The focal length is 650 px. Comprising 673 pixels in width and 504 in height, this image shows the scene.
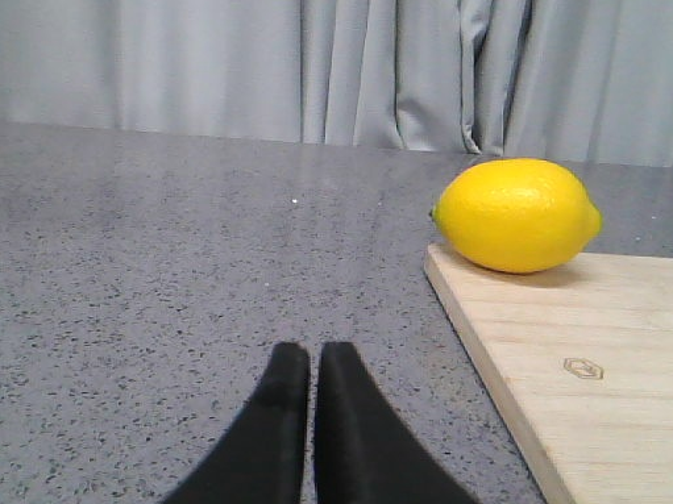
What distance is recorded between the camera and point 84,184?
50.9cm

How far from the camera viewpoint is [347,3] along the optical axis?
65.3 cm

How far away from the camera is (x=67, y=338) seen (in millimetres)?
309

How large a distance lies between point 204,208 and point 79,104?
0.274m

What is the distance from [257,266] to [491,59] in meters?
0.418

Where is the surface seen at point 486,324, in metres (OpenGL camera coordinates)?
(0.074, -0.035, -0.327)

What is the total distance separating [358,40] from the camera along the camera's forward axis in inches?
26.38

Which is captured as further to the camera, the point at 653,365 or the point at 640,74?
the point at 640,74

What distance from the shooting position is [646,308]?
1.209 feet

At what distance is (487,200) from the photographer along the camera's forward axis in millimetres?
358

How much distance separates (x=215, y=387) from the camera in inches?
11.30

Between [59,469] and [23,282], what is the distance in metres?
0.153

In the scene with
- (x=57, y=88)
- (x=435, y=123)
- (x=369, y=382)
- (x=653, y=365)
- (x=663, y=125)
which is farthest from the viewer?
(x=663, y=125)

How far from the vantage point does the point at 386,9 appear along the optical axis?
0.658 metres

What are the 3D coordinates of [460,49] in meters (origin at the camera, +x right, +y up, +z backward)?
(0.130, 0.213, -0.675)

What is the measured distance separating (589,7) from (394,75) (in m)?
0.223

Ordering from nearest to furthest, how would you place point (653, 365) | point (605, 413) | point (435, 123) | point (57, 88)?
point (605, 413) → point (653, 365) → point (57, 88) → point (435, 123)

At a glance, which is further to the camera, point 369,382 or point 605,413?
point 605,413

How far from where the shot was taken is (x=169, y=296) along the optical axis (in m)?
0.357

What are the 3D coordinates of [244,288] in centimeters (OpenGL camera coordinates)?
(-5.3, -2.1, -37.5)

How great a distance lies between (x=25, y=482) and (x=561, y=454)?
0.188 m

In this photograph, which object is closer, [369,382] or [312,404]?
[369,382]

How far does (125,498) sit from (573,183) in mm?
271
